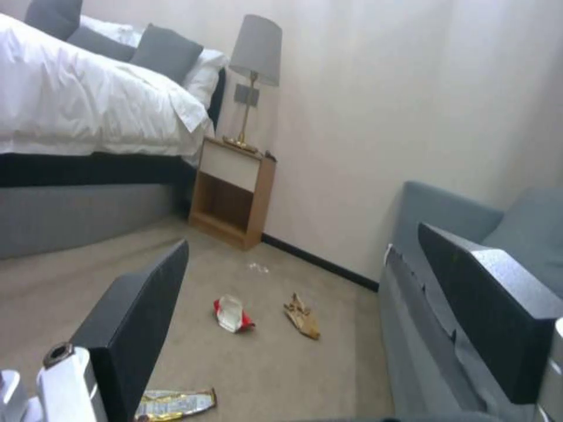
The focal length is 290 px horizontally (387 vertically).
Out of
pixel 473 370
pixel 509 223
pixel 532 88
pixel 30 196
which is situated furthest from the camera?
pixel 532 88

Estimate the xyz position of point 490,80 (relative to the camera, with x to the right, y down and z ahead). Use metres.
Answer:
(1.206, -0.550, 1.644)

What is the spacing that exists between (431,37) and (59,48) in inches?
71.94

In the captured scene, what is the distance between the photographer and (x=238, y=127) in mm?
2048

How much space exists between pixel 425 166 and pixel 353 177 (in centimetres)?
43.5

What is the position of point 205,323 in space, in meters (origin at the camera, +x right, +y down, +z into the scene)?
(-0.257, 0.294, 0.975)

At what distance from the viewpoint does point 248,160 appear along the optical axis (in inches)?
66.43

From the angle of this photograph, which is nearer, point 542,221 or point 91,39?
point 542,221

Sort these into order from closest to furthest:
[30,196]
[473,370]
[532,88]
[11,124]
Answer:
[473,370]
[11,124]
[30,196]
[532,88]

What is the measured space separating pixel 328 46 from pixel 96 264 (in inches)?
62.45

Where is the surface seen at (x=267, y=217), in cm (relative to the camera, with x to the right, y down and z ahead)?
(-10.0, 5.4, 204.4)

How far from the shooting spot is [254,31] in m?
1.66

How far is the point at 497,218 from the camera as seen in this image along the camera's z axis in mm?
1519

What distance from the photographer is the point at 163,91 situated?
4.825 feet

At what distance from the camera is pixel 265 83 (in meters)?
1.88

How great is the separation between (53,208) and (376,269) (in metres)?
1.69

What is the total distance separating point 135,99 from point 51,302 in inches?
27.03

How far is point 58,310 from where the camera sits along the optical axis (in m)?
0.80

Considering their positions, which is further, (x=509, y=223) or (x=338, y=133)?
(x=338, y=133)

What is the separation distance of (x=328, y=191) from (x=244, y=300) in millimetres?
934

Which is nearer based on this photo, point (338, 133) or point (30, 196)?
point (30, 196)

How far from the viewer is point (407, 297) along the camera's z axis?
36.75 inches

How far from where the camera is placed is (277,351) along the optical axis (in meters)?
0.97
